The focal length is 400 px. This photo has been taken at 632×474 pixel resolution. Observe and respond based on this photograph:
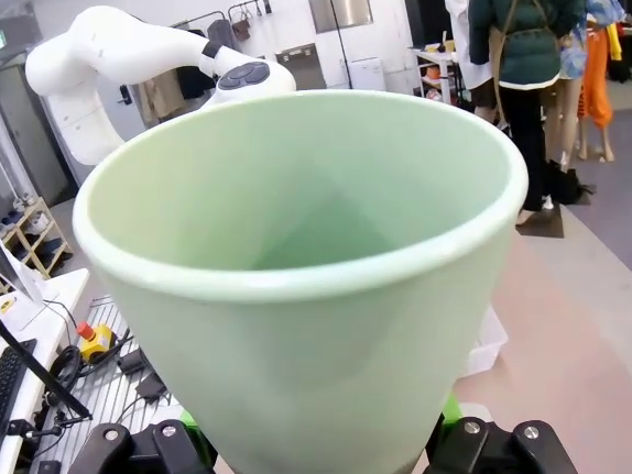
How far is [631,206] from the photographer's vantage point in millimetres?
1869

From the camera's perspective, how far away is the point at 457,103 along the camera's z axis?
2744 mm

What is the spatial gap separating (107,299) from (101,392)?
13.89 inches

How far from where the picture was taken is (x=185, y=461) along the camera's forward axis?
80mm

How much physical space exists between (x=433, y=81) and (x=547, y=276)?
265.1 centimetres

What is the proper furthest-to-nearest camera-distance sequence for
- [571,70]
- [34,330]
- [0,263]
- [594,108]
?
[594,108], [571,70], [34,330], [0,263]

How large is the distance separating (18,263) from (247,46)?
3291mm

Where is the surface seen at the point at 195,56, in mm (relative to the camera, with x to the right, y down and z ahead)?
(-193, -290, 579)

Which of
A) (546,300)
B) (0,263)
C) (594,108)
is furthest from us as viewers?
(594,108)

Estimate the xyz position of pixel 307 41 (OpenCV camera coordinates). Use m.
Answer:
(-0.082, -1.892, 3.557)

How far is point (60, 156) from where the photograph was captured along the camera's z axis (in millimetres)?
4313

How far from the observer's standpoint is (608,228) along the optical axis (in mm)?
1788

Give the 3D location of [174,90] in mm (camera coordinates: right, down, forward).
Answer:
(-1342, -1400, 3484)

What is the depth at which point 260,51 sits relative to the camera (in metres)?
3.55

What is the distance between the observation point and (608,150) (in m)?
2.27

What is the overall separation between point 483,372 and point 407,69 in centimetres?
392.4

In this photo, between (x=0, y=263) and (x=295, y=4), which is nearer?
(x=0, y=263)

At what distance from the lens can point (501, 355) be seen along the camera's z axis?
491 millimetres

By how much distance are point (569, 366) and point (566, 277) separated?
1.44 m

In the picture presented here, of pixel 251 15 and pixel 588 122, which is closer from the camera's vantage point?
pixel 588 122

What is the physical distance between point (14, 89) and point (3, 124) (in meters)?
0.55

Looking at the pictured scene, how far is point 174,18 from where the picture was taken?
10.637ft

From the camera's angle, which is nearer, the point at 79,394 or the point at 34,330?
the point at 79,394
